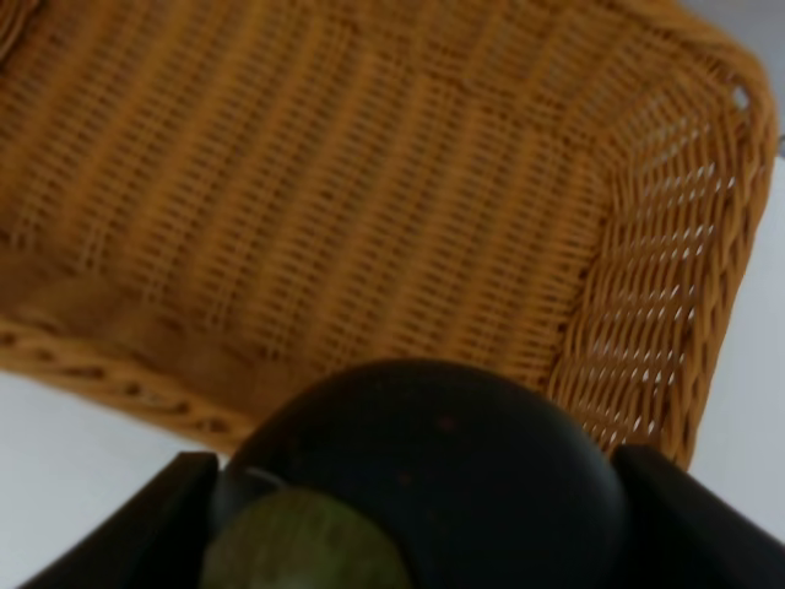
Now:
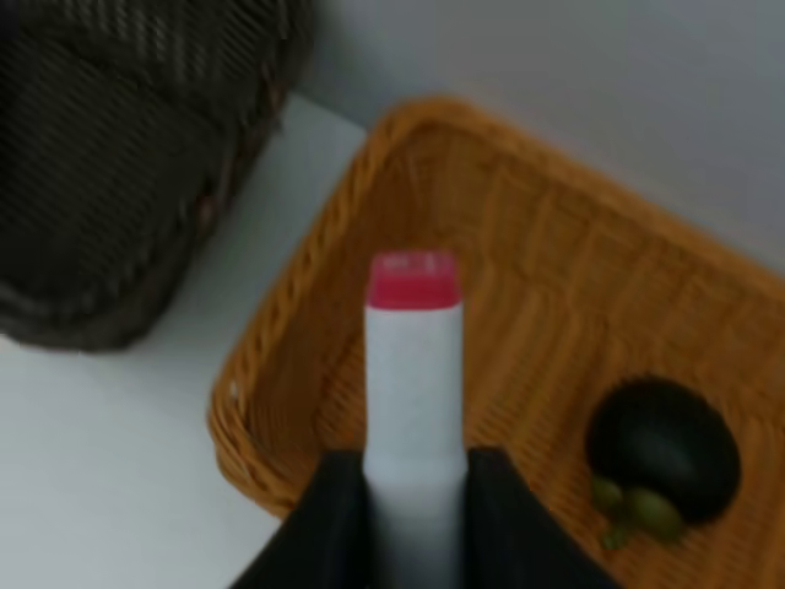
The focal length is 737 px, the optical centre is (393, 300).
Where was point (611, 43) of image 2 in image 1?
out of view
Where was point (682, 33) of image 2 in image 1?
out of view
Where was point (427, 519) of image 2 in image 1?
out of view
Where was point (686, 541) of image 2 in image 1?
on the gripper
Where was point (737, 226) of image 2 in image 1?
out of view
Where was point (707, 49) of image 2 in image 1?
out of view
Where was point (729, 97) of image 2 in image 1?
out of view
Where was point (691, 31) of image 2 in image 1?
out of view
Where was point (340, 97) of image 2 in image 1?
out of view
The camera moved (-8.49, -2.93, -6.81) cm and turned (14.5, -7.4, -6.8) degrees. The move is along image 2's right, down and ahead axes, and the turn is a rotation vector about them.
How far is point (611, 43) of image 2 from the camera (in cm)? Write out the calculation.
Match in image 1: out of view, so can't triangulate
Depth ≈ 30.2 cm
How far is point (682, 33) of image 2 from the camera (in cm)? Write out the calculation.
Match in image 1: out of view, so can't triangulate
Depth ≈ 28.3 cm
